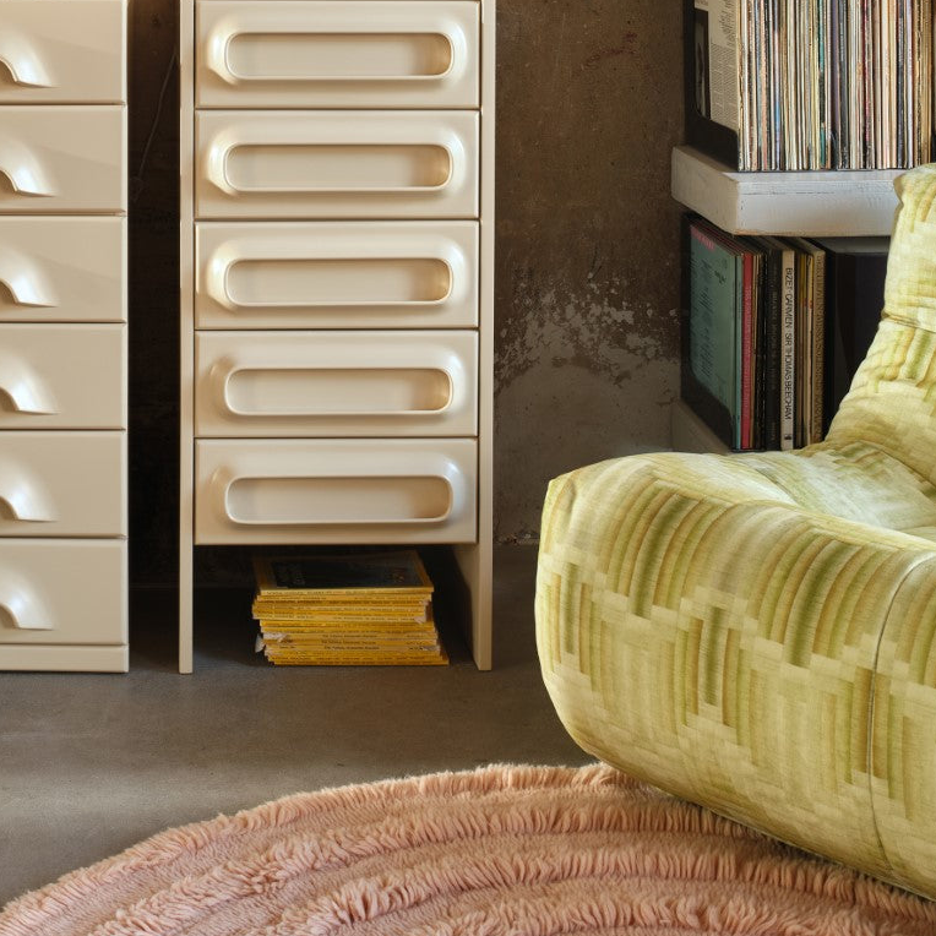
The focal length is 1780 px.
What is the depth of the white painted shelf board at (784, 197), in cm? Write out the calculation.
Edges: (671, 184), (897, 212)
Physical span ≈ 34.5 cm
Apparent span = √((897 − 671)² + (212 − 184)²) = 228 px
Distance from the camera = focal length × physical span ÷ apparent span = 1780 × 34.5 ÷ 228 = 269.3 cm
